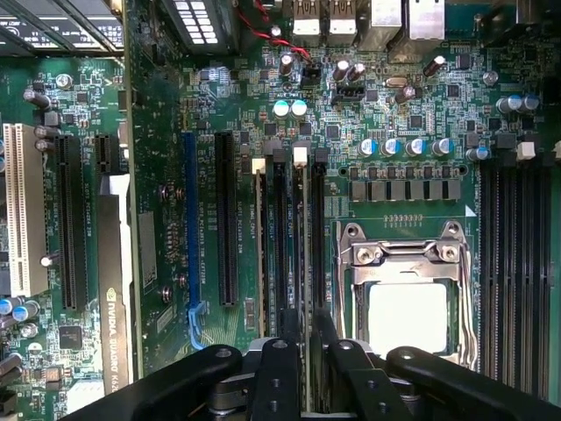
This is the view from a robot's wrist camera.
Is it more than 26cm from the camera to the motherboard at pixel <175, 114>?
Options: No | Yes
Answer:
No
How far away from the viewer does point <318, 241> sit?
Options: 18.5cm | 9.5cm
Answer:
18.5cm
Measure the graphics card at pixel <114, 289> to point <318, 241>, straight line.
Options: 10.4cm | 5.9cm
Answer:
10.4cm
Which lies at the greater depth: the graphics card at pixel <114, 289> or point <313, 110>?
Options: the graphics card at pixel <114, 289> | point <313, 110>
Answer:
point <313, 110>
